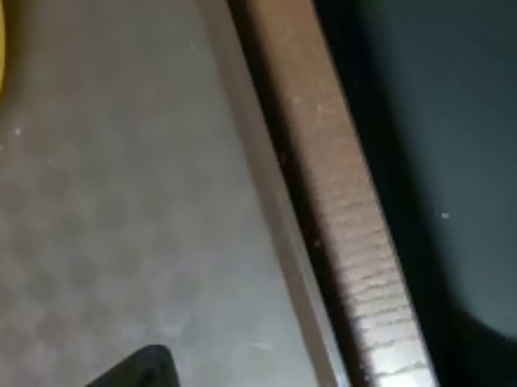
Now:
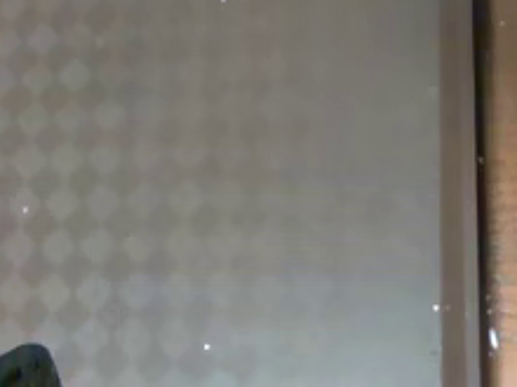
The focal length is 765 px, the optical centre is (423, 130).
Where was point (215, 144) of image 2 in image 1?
[51, 298]
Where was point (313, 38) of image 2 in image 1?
[111, 165]
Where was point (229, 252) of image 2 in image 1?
out of view
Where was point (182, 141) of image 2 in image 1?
[16, 304]
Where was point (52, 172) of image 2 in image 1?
out of view
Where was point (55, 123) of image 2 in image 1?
out of view
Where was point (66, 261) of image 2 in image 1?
out of view
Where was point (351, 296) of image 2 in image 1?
out of view
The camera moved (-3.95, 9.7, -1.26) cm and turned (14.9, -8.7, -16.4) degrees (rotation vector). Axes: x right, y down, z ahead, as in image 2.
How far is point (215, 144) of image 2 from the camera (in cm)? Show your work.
Same point in image 1: (51, 298)
Lens distortion: small
Corrected for the turn = (51, 298) rotated by (-14.9, 8.7, 16.4) degrees = (103, 401)
Parallax in y = 401 - 144 = 257 px
Pixels from centre = 401 - 130 = 271 px
Depth = (focal length · move down - pixels from centre · move ahead) / parallax = (765 · 9.7 - 271 · (-1.26)) / 257 = (7420.5 - (-341.46)) / 257 = 7761.96 / 257 = 30.2 cm
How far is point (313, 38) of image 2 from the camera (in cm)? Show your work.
Same point in image 1: (111, 165)
Lens distortion: small
Corrected for the turn = (111, 165) rotated by (-14.9, 8.7, 16.4) degrees = (206, 288)
Parallax in y = 288 - 38 = 250 px
Pixels from centre = 288 - 130 = 158 px
Depth = (focal length · move down - pixels from centre · move ahead) / parallax = (765 · 9.7 - 158 · (-1.26)) / 250 = (7420.5 - (-199.08)) / 250 = 7619.58 / 250 = 30.5 cm
